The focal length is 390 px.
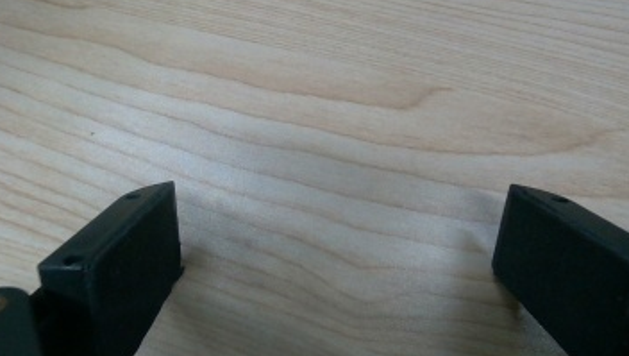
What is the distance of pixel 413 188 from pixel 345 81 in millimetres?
44

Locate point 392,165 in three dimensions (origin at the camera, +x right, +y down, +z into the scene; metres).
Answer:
(0.023, -0.004, 0.115)

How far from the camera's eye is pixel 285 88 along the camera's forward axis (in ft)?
0.422

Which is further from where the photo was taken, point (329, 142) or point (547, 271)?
point (329, 142)

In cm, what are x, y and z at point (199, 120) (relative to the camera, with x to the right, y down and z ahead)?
(-3.6, -1.8, 12.1)

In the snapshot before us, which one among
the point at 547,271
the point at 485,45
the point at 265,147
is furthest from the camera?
the point at 485,45

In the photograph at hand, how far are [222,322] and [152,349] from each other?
0.017m

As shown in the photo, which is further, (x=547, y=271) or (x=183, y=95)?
(x=183, y=95)

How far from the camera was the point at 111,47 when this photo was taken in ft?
0.445

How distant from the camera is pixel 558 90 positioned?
131 millimetres

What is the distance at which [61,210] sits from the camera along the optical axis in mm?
105

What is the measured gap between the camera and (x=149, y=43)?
0.137 m

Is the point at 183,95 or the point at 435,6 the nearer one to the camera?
the point at 183,95

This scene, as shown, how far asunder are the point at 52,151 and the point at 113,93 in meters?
0.026

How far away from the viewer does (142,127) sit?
0.392ft

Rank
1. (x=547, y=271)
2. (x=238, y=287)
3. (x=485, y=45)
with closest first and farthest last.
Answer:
(x=547, y=271) → (x=238, y=287) → (x=485, y=45)

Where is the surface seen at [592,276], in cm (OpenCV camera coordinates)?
(4.7, 1.7, 6.6)

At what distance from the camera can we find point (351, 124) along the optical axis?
0.122 meters

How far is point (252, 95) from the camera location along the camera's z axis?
4.99 inches

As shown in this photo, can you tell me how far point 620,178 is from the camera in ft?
0.379

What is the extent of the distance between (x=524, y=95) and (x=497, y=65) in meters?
0.015

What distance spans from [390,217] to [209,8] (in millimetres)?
104
